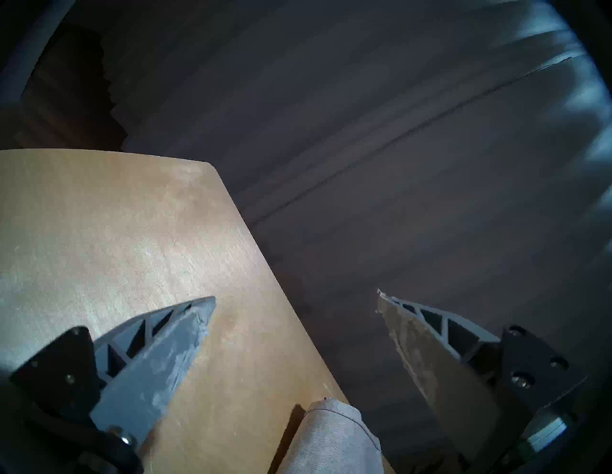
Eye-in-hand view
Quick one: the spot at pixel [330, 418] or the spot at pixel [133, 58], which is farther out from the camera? the spot at pixel [133, 58]
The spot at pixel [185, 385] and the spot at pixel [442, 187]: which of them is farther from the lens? the spot at pixel [442, 187]
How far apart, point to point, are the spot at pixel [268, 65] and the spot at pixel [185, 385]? approx. 109.7cm
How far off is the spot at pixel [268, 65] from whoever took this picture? approx. 89.5cm
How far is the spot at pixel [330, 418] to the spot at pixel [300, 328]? approx. 18.2cm
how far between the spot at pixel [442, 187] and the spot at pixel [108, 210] approx. 94.8cm
